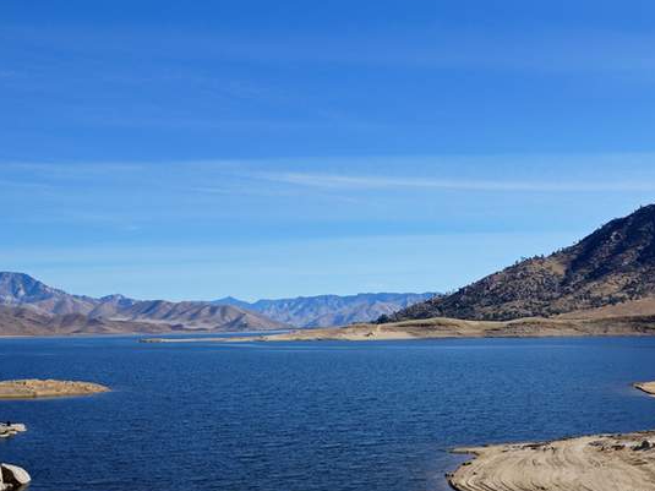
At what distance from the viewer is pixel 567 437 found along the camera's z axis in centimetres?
5835

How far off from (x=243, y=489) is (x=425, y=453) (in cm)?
1423

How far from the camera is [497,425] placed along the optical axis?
66.5 metres

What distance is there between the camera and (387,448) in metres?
56.0

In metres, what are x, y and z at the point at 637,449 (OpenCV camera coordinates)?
(17.63, 11.64, 48.49)

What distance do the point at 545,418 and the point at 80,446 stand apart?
120 feet

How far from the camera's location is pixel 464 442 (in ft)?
191

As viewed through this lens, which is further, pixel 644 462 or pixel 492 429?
pixel 492 429

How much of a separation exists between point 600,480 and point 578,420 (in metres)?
26.6

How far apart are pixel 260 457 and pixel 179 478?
274 inches

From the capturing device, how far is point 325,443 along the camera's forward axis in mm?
58446

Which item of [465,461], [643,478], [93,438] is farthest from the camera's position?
[93,438]

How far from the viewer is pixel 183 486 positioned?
4587 centimetres

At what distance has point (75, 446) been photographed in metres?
60.7

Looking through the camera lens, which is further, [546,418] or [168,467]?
[546,418]

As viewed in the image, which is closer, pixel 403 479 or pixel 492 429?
pixel 403 479

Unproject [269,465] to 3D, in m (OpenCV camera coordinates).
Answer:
(-3.43, 13.16, 50.86)

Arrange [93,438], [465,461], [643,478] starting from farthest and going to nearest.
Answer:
1. [93,438]
2. [465,461]
3. [643,478]

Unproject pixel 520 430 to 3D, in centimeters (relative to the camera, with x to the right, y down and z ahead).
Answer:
(1443, 1380, 6357)

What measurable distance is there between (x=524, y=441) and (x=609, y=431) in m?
8.46

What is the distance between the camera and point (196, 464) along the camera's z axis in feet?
171

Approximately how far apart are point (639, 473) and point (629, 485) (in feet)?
8.73

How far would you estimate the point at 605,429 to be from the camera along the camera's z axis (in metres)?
63.6
